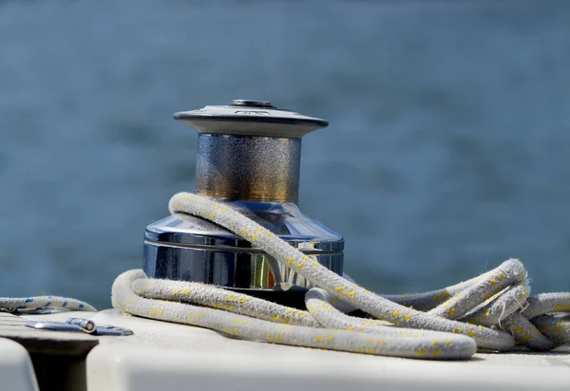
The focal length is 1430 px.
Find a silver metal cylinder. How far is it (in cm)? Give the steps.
Position in the image: (248, 167)
Opposite edges: (197, 164), (298, 171)
Apparent span = sqrt((298 - 197)**2 + (171 - 164)**2) = 101 px
True span ~ 7.2 cm
Distance from the camera = focal length * true span / apparent span = 1430 * 7.2 / 101 = 101.9 cm
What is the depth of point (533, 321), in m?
0.923
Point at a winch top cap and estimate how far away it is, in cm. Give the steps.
Position in the image: (250, 121)
Opposite edges: (174, 115), (328, 124)
Apparent span = sqrt((328 - 174)**2 + (124 - 115)**2) = 154 px
True span ~ 10.7 cm
Distance from the camera = focal length * true span / apparent span = 1430 * 10.7 / 154 = 99.4 cm
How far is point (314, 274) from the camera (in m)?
0.916
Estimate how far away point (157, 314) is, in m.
0.946
